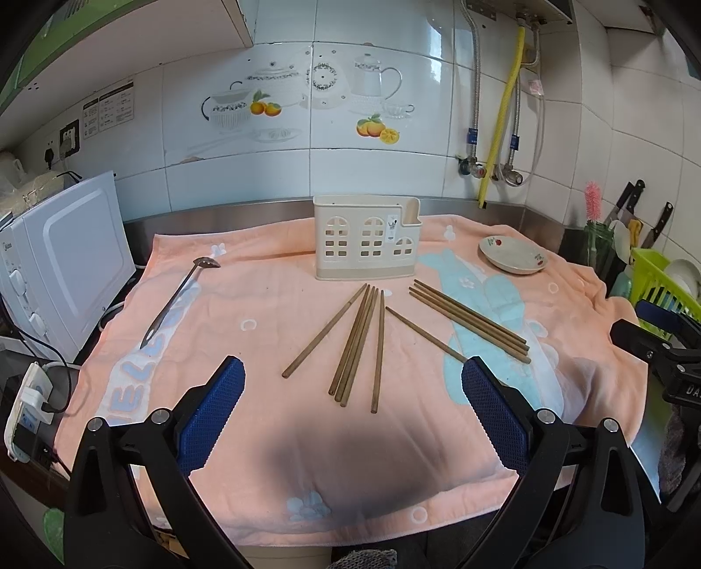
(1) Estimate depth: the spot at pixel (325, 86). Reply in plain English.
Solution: Seen from the camera, the spot at pixel (325, 86) lies at a depth of 446 millimeters.
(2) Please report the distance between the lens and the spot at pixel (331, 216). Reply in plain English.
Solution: Along the camera's viewing axis, the spot at pixel (331, 216) is 431 millimeters out.
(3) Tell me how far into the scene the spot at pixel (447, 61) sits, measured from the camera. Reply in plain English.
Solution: Along the camera's viewing axis, the spot at pixel (447, 61) is 447 millimeters out.
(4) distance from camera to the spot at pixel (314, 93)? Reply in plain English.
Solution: The scene depth at the spot at pixel (314, 93) is 449 millimeters.
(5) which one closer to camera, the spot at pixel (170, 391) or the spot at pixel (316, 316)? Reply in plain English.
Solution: For the spot at pixel (170, 391) versus the spot at pixel (316, 316), closer to the camera is the spot at pixel (170, 391).
